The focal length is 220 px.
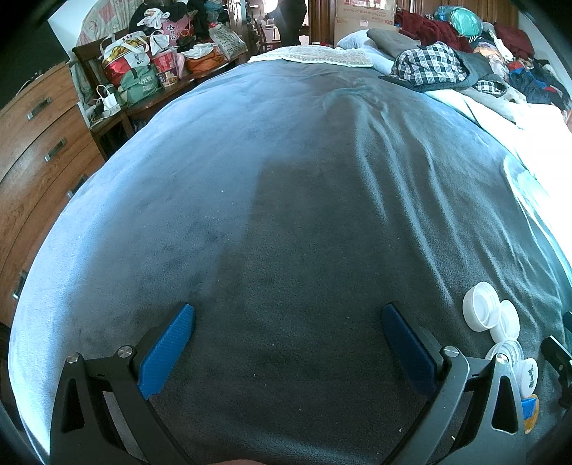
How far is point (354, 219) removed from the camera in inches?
5.36

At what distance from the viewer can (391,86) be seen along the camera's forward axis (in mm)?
394

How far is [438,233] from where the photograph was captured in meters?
0.131

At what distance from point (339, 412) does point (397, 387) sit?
0.097ft

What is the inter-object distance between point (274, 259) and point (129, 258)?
9.8 centimetres

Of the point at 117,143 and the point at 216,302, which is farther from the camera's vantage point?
the point at 117,143

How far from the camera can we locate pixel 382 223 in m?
0.134

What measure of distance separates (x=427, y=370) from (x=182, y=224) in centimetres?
15.4

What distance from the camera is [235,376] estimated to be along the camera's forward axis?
0.271 ft

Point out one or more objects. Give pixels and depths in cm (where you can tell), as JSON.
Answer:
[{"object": "wooden dresser", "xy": [31, 150]}, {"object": "grey-blue blanket", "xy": [286, 215], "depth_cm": 13.8}]

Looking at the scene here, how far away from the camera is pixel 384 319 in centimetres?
9.5

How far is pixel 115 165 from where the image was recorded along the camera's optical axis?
0.194m

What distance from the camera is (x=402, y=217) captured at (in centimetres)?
13.7

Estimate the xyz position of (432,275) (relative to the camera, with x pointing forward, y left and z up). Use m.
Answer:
(0.111, -0.088, -0.020)

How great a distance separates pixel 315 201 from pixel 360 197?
0.110 ft

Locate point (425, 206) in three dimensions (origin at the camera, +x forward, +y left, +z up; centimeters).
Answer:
(14.6, -11.0, 2.8)

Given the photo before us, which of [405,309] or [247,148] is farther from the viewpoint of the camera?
[247,148]

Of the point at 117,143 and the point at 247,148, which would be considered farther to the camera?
the point at 117,143
